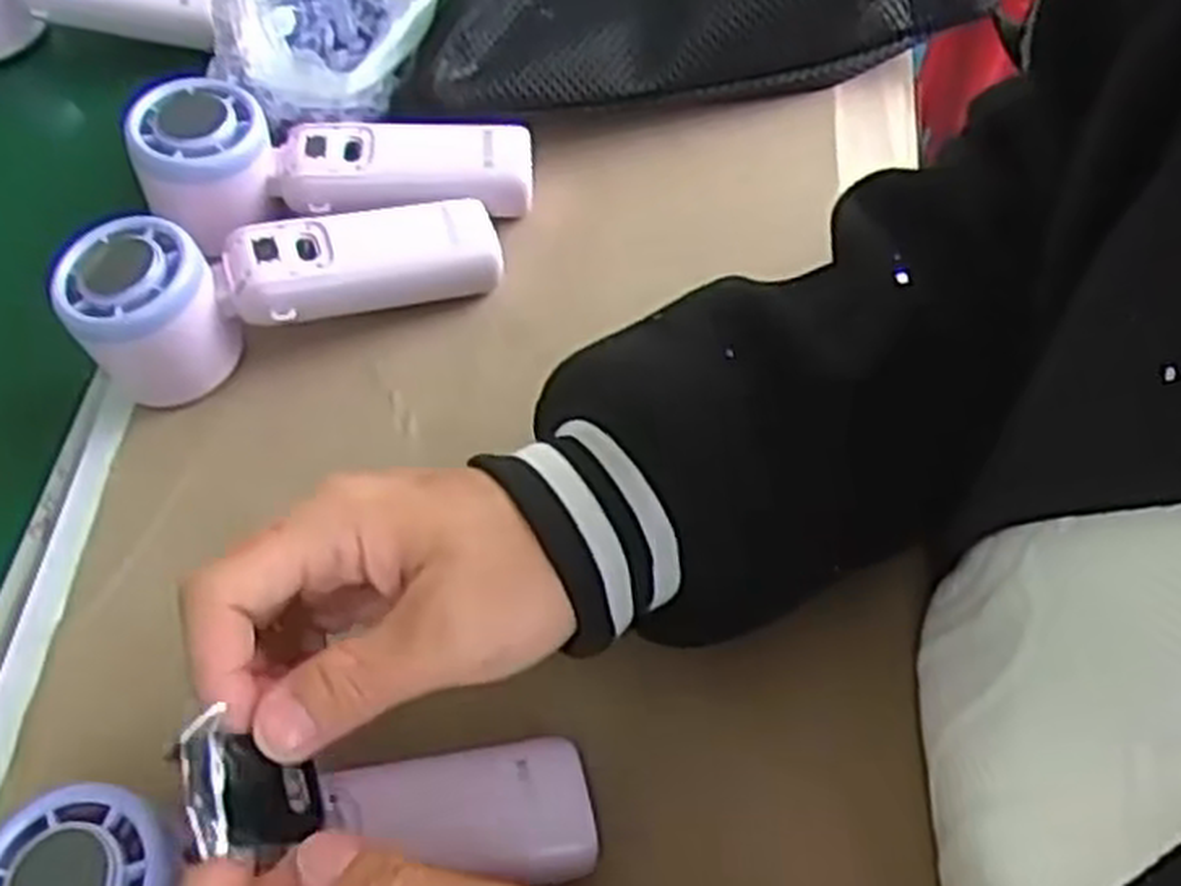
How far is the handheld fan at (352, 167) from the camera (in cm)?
48.6
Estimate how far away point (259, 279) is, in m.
0.432
